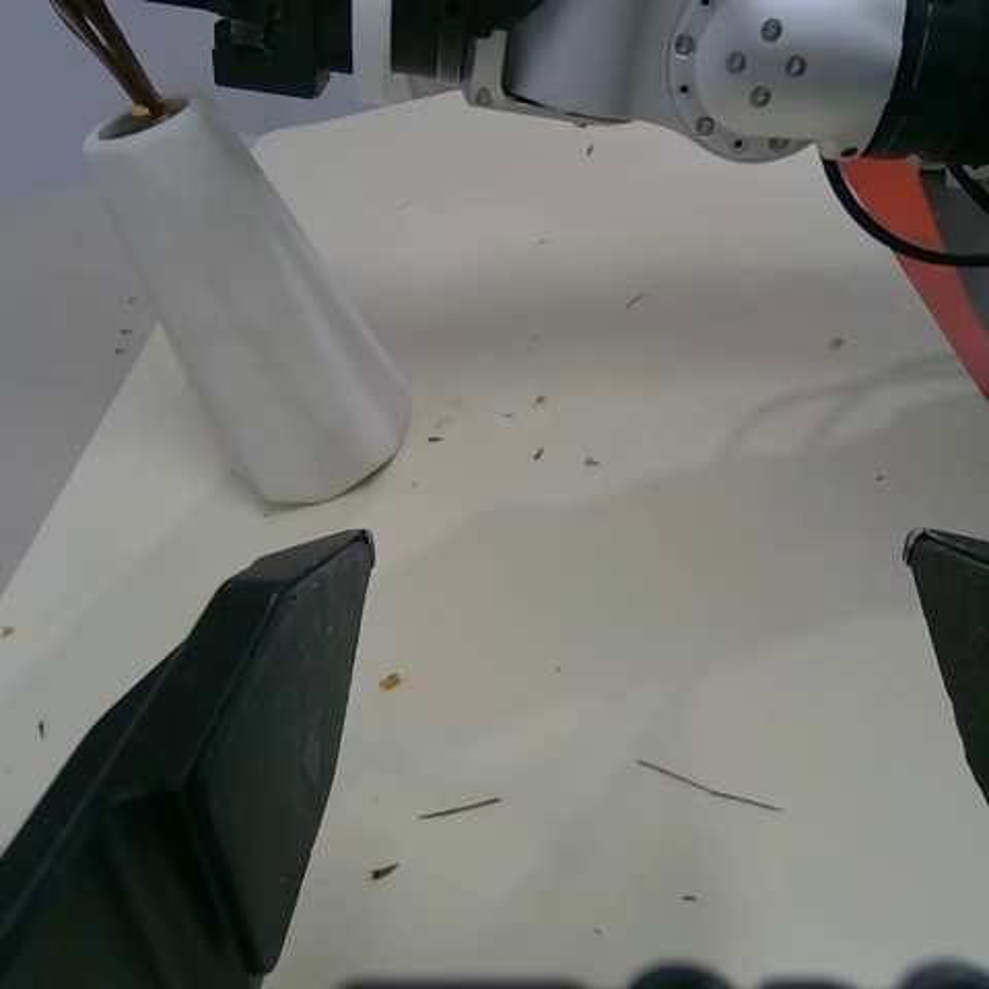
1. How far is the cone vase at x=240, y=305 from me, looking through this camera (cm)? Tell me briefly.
Estimated at 27 cm.
